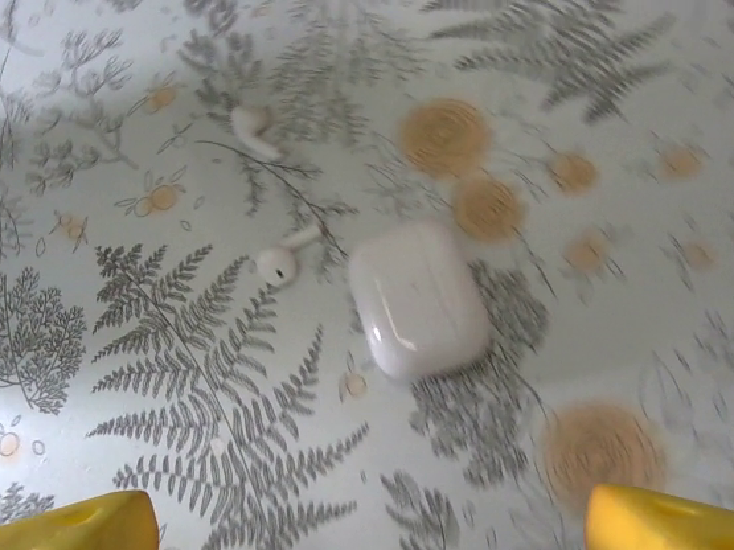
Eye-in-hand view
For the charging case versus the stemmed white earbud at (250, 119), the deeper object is the stemmed white earbud.
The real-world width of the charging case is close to 0.043 m.
